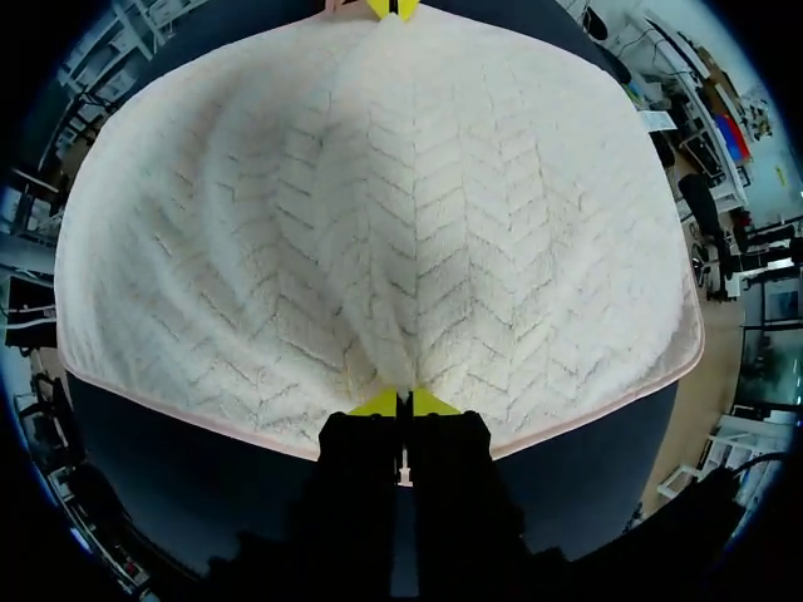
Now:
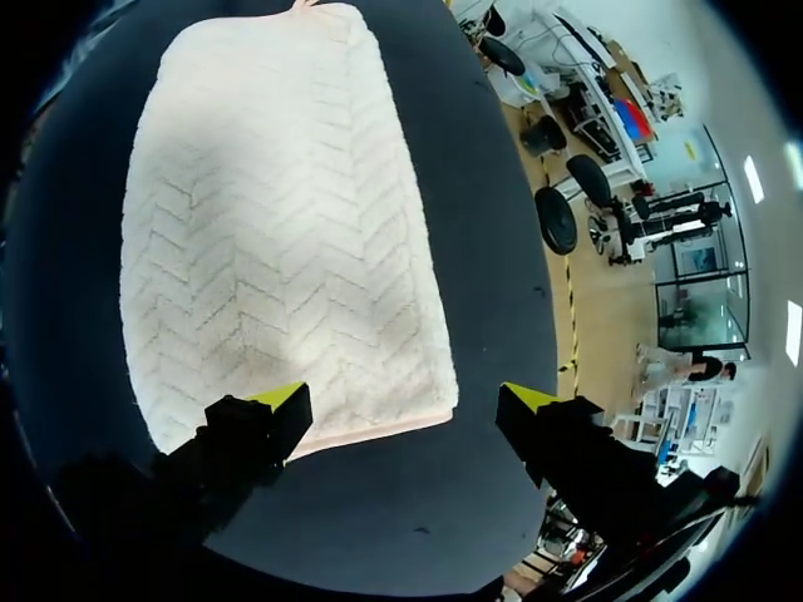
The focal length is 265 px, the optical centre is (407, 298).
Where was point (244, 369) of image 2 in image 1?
[368, 381]
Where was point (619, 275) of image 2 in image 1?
[714, 312]
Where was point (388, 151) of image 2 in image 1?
[552, 143]
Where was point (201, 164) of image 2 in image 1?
[330, 124]
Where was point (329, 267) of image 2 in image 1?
[496, 269]
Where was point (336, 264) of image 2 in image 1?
[505, 266]
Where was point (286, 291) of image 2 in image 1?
[442, 291]
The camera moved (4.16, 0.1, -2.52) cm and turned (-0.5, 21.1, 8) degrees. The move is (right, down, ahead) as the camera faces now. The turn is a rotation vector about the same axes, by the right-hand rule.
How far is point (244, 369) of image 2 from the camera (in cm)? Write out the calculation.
Match in image 1: (368, 381)
Lens distortion: too large to triangulate
Estimated depth ≈ 12.8 cm
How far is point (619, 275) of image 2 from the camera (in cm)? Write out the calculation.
Match in image 1: (714, 312)
Lens distortion: too large to triangulate
Estimated depth ≈ 204.7 cm
